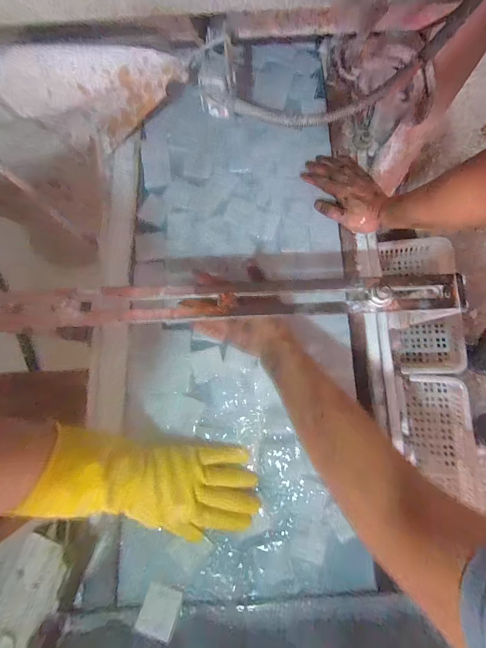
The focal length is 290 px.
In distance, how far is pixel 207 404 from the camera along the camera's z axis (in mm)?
495

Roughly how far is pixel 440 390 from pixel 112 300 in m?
0.973

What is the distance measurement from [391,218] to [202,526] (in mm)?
511

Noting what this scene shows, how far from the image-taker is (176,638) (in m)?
0.461

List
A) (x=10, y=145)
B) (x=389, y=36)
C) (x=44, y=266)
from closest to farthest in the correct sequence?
(x=389, y=36)
(x=10, y=145)
(x=44, y=266)

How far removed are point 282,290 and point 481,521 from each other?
0.291 metres

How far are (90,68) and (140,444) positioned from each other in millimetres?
547

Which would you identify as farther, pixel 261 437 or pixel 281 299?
pixel 261 437

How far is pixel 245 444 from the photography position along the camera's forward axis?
1.568ft

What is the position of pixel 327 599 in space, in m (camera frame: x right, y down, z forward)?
(0.125, 0.373, 0.446)

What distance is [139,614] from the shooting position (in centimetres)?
47.3

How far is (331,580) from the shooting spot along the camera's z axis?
0.447 meters

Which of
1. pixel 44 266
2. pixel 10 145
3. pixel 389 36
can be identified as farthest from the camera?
pixel 44 266

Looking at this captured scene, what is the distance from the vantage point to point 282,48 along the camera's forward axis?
1.649ft

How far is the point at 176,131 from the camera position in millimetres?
527

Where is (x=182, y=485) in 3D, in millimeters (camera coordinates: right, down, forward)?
(-74, 211, 448)

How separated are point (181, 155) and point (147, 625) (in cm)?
70.8

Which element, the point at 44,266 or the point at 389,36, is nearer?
the point at 389,36

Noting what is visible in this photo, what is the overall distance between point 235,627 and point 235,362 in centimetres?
34.4

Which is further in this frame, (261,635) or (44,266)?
(44,266)

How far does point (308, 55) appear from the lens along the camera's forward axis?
511 mm

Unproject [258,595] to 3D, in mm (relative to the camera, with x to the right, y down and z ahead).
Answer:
(30, 365, 459)

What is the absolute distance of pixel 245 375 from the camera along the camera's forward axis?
49.4 centimetres
